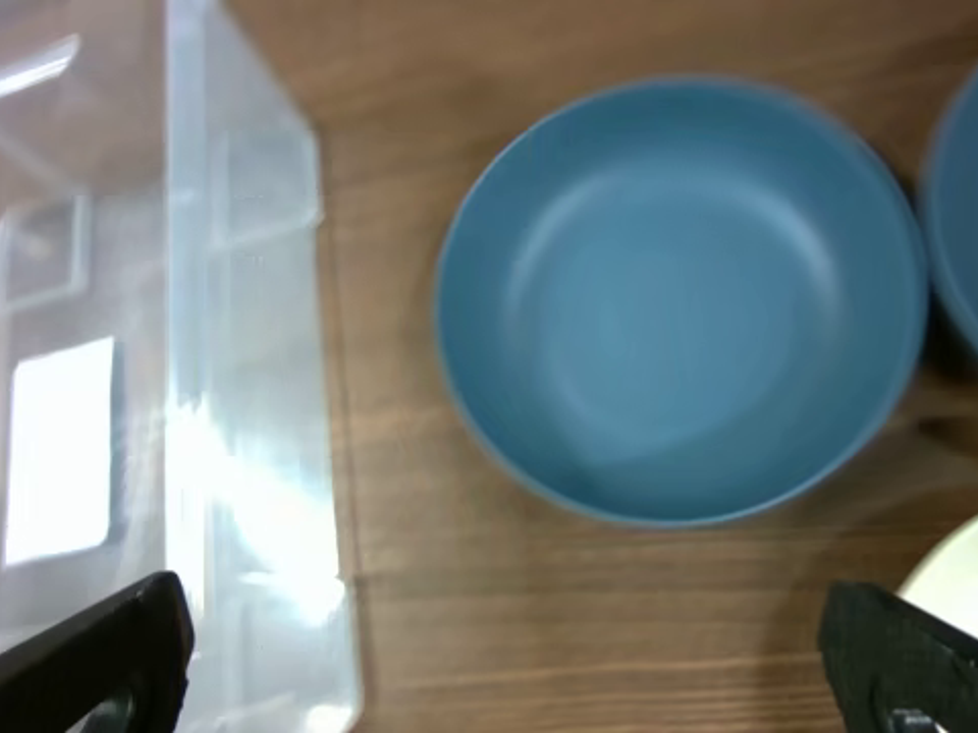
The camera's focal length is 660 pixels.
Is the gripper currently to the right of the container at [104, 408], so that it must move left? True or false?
True.
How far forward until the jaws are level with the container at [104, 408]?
It's 27.0 cm.
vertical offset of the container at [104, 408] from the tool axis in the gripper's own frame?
Move the gripper 11.4 cm down.
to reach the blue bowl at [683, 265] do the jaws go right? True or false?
True.
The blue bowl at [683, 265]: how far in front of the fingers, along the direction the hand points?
24.4 cm in the pointing direction.
